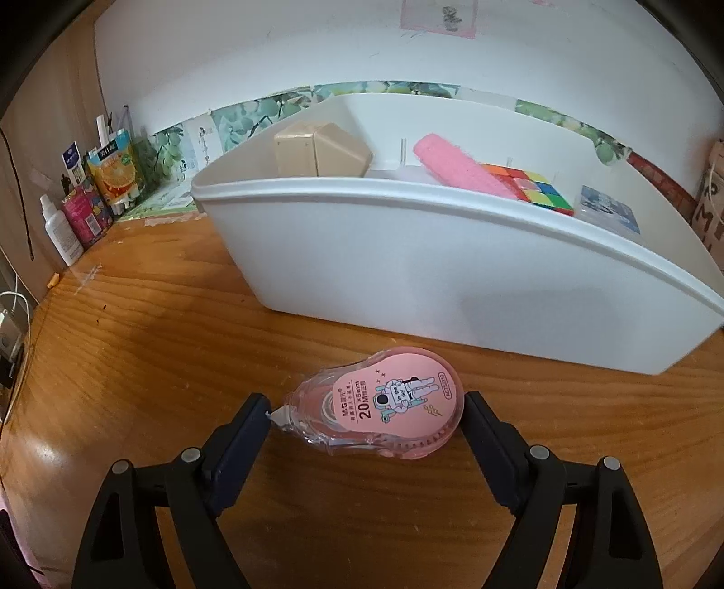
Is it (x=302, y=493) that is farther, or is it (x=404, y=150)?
(x=404, y=150)

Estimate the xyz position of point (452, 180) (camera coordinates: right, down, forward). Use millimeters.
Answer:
(49, -80, 140)

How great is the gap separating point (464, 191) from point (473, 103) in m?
0.240

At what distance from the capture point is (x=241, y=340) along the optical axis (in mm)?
151

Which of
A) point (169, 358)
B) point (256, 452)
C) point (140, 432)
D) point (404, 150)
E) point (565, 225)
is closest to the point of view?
point (565, 225)

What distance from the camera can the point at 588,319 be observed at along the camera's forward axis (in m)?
0.096

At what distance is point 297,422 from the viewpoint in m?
0.100

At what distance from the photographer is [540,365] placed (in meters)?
0.131

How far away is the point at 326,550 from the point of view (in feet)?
0.281

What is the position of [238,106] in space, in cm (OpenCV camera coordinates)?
(-16.0, -26.8, 24.7)

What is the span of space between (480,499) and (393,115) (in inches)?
12.93

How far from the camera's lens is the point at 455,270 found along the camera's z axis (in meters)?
0.098

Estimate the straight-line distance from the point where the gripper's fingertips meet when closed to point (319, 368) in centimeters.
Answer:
2.9

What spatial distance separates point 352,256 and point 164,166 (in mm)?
472

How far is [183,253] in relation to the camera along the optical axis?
0.211 m

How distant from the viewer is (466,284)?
103 mm

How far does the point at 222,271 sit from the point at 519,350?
0.205 m

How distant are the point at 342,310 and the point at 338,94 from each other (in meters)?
0.258

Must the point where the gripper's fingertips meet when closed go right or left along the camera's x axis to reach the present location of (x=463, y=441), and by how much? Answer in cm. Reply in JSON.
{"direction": "right", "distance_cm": 4.3}

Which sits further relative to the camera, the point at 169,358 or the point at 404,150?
the point at 404,150

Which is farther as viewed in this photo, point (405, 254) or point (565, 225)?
point (405, 254)

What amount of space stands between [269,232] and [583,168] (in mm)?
334

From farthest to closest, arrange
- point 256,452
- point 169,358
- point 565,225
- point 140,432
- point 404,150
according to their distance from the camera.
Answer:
point 404,150, point 169,358, point 140,432, point 256,452, point 565,225

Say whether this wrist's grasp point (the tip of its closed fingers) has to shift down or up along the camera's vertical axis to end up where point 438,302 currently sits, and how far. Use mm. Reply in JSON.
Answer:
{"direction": "up", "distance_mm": 44}

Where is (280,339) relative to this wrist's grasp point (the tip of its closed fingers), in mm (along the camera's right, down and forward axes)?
(-49, -26, 21)

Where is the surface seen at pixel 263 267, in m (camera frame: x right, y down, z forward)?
(-0.049, -0.025, 0.125)

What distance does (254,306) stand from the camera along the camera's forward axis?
16.6 cm
